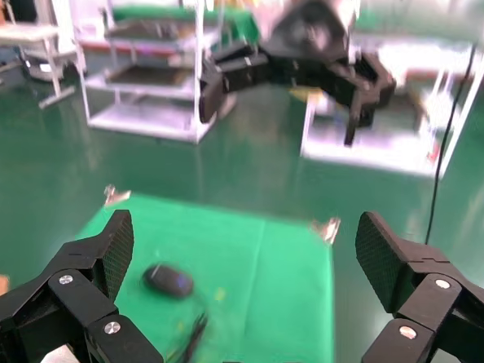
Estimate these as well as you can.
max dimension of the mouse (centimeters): 9.9
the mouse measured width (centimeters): 5.1
